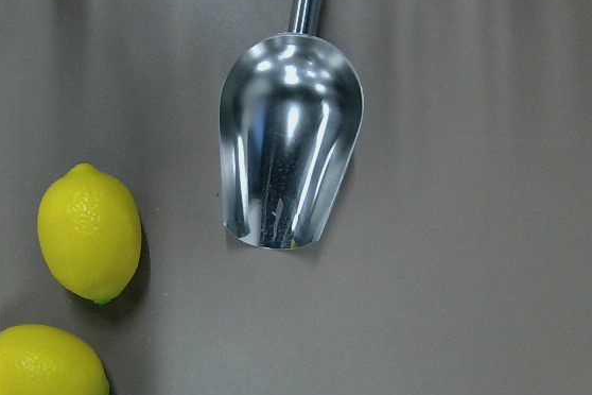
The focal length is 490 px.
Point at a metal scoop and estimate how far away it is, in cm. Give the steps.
Pixel: (291, 104)
Opposite edges: (291, 17), (291, 247)
Span in pixels = 247 − 17 = 230 px
Actual span ≈ 16.0 cm
Depth = focal length × actual span / span in pixels = 490 × 16.0 / 230 = 34.1 cm
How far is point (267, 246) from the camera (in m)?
0.368
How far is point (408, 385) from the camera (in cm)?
37.6
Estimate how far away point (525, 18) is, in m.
0.375
